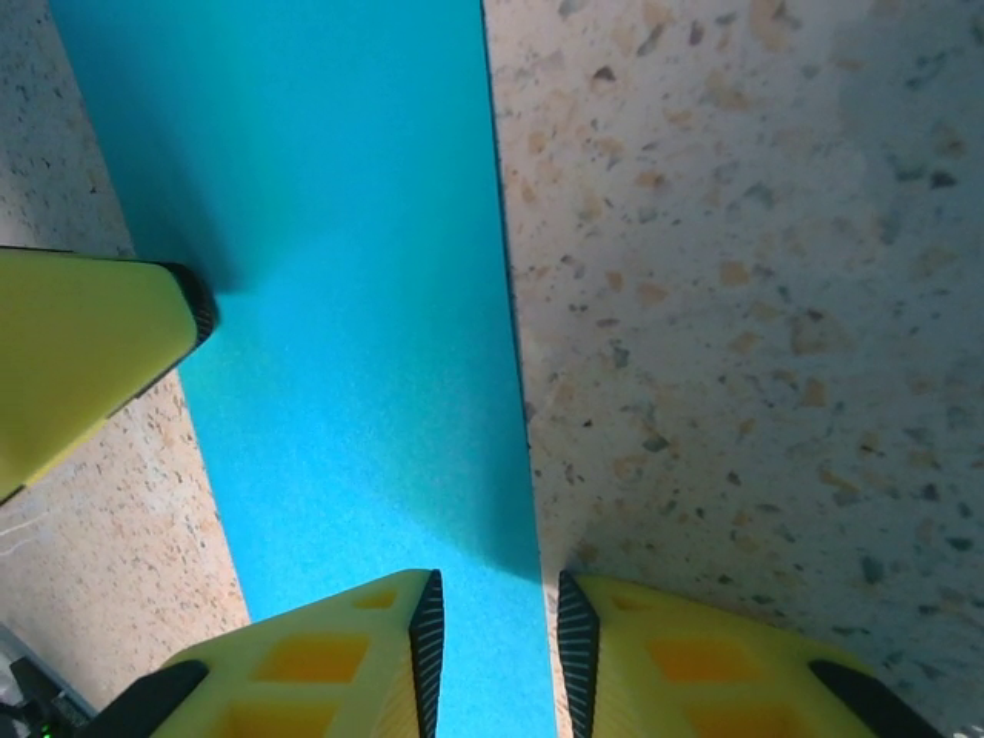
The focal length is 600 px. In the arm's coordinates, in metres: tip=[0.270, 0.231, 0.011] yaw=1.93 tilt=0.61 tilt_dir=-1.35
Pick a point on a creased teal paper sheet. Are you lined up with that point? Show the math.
Creased teal paper sheet: at (299, 146)
Going straight down, the gripper lands at: (523, 577)
Gap right in the image ≈ -0.041 m
Gap up in the image ≈ 0.065 m
Image right, in the arm's axes = (cos(yaw), sin(yaw)) = (cos(1.93), sin(1.93)) = (-0.352, 0.936)
Image up, in the arm's axes = (-sin(yaw), cos(yaw)) = (-0.936, -0.352)
Move = gap right * image right + gap up * image up = -0.041 * (-0.352, 0.936) + 0.065 * (-0.936, -0.352) = (-0.046, -0.061) m
Target = tip + move = (0.270, 0.231) + (-0.046, -0.061) = (0.224, 0.170) m
Length of the move = sqrt((-0.046)^2 + (-0.061)^2) = 0.076 m
Lined up (within 0.02 m)? 0.076 >= 0.02, so no
